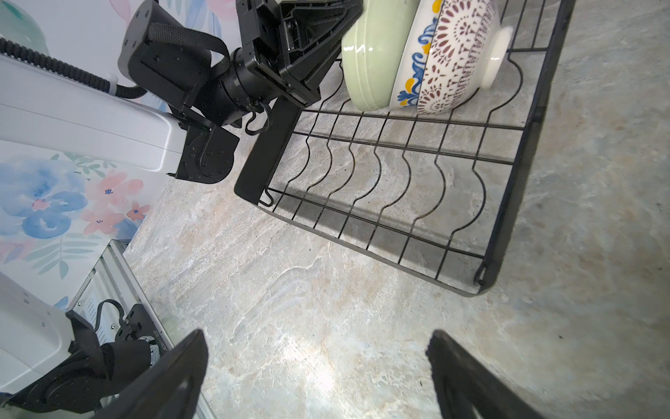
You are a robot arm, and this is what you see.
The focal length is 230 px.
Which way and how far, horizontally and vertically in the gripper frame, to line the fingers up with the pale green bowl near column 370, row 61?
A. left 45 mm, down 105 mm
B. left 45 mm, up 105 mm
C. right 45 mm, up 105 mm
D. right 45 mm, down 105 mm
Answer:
C.
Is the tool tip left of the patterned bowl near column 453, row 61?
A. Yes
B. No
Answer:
A.
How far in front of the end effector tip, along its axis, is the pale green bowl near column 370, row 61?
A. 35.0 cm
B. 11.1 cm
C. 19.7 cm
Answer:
C.
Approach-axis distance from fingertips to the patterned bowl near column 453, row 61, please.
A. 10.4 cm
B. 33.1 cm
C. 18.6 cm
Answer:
C.
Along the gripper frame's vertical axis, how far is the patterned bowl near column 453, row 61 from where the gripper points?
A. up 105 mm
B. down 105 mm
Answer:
A.
